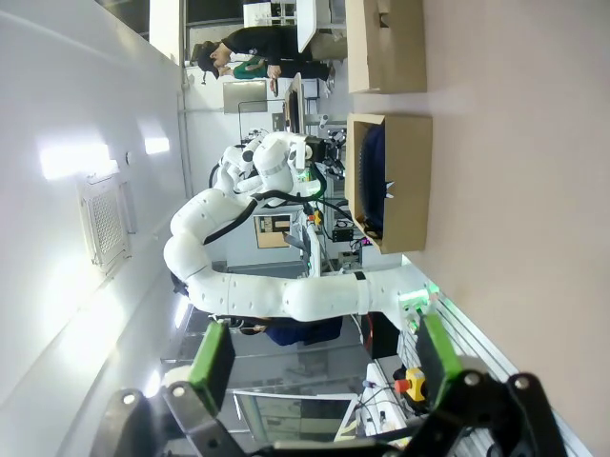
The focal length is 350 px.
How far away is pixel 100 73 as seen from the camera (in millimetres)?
2503

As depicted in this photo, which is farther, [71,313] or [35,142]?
[71,313]

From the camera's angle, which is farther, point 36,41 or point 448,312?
point 36,41

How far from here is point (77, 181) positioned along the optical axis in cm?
223.3

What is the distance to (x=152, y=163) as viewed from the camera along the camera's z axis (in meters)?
4.017

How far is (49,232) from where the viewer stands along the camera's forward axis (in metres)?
1.840

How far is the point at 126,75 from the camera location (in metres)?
3.079

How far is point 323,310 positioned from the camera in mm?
831

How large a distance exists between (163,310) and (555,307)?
4357 mm

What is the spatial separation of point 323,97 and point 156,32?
3069 millimetres

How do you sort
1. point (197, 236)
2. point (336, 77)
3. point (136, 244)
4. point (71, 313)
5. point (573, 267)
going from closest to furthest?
point (573, 267) → point (197, 236) → point (71, 313) → point (136, 244) → point (336, 77)

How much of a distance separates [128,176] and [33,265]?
1.797 metres

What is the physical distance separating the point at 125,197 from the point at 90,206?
2.359 ft

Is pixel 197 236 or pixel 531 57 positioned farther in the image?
pixel 197 236

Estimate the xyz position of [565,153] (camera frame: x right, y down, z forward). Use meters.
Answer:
(0.252, -0.077, 0.258)

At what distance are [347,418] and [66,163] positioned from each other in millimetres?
2453

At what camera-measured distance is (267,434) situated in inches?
43.78

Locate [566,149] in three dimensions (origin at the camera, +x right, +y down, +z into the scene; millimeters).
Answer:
(251, -81, 255)

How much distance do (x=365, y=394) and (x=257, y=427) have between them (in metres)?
0.404

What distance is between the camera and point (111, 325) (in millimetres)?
2597

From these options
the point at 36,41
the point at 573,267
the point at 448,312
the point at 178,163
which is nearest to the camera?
the point at 573,267

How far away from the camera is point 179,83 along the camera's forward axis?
5.254 meters

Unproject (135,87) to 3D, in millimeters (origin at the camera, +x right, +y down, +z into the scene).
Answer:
(-1974, -1702, 3392)
